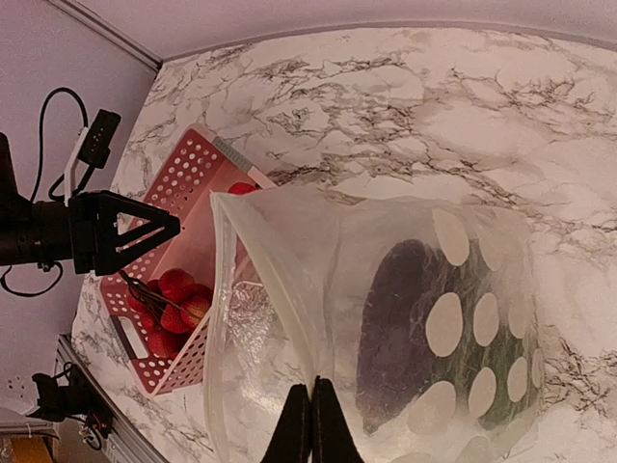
(1) Estimate depth: pixel x=137, y=266. In centimetres, please. Leave out the unit.
Solution: 47.0
(2) Depth of pixel x=27, y=117 from the viewer, in centimetres? Leave out the unit.
Solution: 51.4
(3) From where this photo was taken, how far away is pixel x=527, y=81, in centimetres? Leave out the unit.
Solution: 28.3
(4) What's the z-distance of pixel x=237, y=88 from the camera, in centimetres? Leave out the unit.
Solution: 50.6
(5) Please tell me whether pixel x=172, y=228 or pixel x=290, y=309 is farther from the camera.
Solution: pixel x=172, y=228
(6) From this vantage point, how far off is pixel x=455, y=166, in centimetres? Leave out the unit.
Solution: 31.0
